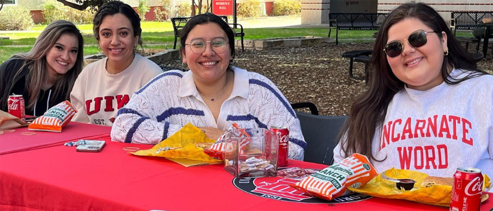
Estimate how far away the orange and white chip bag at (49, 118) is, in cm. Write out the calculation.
Endpoints: (28, 129), (69, 101)
Actual span ≈ 28.9 cm
Span in the image = √((69 - 28)² + (129 - 101)²) = 50 px
Focal length ≈ 550 px
Distance from the camera = focal length · actual span / span in the image = 550 · 28.9 / 50 = 317.9 cm
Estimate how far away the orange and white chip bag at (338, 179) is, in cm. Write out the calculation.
Endpoints: (303, 192), (369, 160)
Actual span ≈ 25.2 cm
Span in the image = √((369 - 303)² + (192 - 160)²) = 73 px
Distance from the camera = focal length · actual span / span in the image = 550 · 25.2 / 73 = 189.9 cm
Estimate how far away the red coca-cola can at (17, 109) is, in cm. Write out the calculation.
Endpoints: (21, 94), (22, 121)
Actual span ≈ 16.4 cm
Span in the image = √((22 - 21)² + (121 - 94)²) = 27 px
Distance from the camera = focal length · actual span / span in the image = 550 · 16.4 / 27 = 334.1 cm
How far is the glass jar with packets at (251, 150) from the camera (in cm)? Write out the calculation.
Endpoints: (224, 152), (278, 152)
Actual span ≈ 21.6 cm
Span in the image = 278 - 224 = 54 px
Distance from the camera = focal length · actual span / span in the image = 550 · 21.6 / 54 = 220.0 cm
